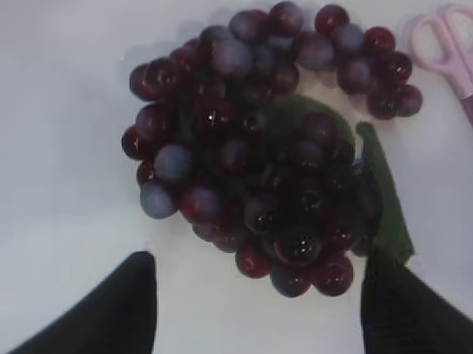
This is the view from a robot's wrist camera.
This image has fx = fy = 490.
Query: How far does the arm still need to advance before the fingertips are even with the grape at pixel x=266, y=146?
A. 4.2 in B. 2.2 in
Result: A
